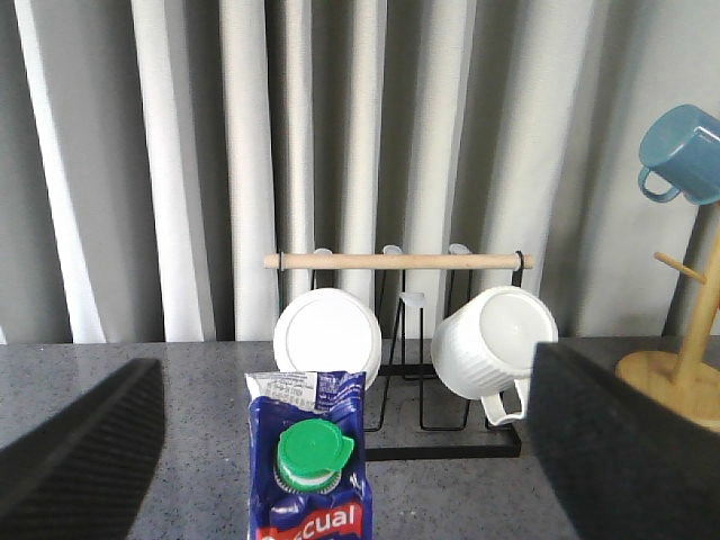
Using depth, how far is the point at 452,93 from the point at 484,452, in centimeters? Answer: 35.6
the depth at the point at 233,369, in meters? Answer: 0.619
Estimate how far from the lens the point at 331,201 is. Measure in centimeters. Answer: 64.5
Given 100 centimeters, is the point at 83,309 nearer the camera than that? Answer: yes
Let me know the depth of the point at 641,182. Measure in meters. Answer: 0.545
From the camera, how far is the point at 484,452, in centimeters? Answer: 51.0
